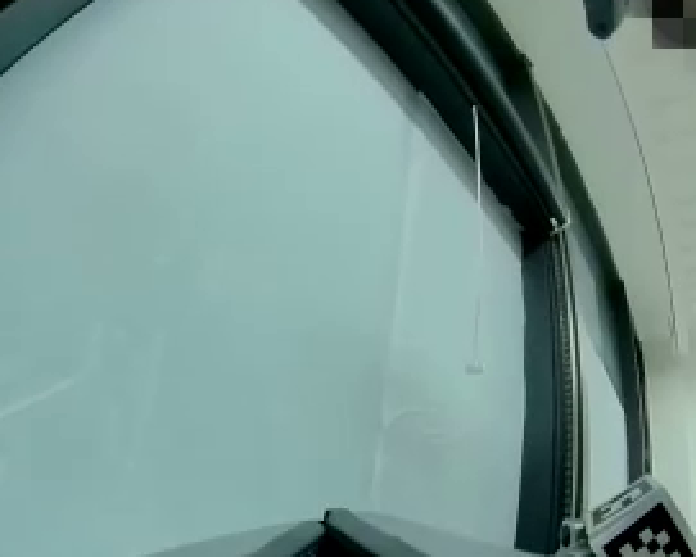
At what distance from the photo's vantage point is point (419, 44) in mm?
558

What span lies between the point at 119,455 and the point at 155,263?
0.122 m

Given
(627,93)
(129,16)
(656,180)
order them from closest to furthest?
(129,16), (627,93), (656,180)

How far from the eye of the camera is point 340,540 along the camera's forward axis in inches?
3.37

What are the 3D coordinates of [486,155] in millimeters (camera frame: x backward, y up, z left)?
(-690, 228, -252)

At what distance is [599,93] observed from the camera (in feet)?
4.302

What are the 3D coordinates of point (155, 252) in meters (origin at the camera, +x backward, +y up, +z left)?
(-0.237, 0.019, 0.125)

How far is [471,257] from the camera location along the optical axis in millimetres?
602

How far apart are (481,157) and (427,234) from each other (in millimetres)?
285

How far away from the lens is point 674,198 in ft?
5.071

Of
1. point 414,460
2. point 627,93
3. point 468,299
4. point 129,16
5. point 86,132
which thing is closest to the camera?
point 86,132

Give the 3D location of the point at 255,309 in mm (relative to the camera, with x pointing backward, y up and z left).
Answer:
(-283, -22, 69)

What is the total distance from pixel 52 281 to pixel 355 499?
0.283 metres

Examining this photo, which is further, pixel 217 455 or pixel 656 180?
pixel 656 180

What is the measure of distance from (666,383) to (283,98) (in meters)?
2.739

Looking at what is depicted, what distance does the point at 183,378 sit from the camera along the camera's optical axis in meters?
0.226

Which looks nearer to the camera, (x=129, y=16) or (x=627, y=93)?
(x=129, y=16)

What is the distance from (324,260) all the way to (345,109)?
0.213m

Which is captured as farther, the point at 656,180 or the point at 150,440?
the point at 656,180

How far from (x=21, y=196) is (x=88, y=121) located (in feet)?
0.238

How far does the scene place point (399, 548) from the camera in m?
0.077

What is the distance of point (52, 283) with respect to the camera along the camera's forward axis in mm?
184

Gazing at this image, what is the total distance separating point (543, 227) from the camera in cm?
80.4
